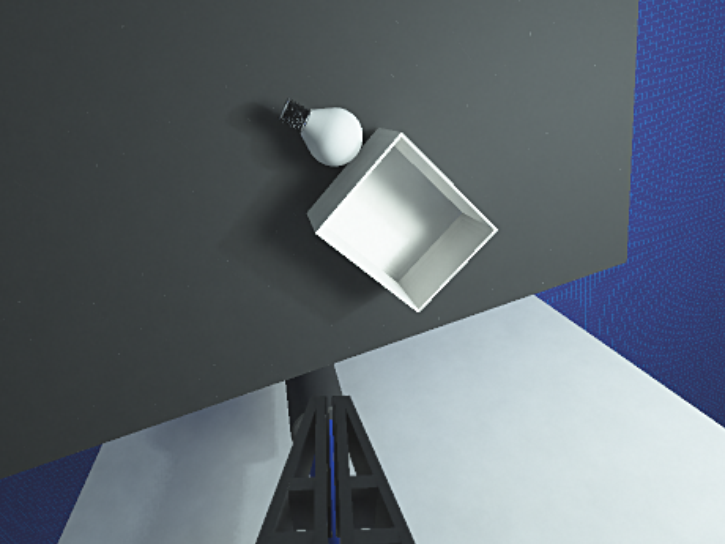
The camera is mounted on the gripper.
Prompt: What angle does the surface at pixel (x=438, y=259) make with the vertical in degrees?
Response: 0

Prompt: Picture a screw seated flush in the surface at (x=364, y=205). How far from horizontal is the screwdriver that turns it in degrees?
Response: 90

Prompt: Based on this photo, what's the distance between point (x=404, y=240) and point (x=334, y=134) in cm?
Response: 17.8

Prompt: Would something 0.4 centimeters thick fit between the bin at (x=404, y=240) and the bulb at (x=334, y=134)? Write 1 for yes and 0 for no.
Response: 1

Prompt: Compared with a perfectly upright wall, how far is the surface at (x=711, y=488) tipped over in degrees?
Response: 0

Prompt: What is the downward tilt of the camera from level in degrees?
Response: 62

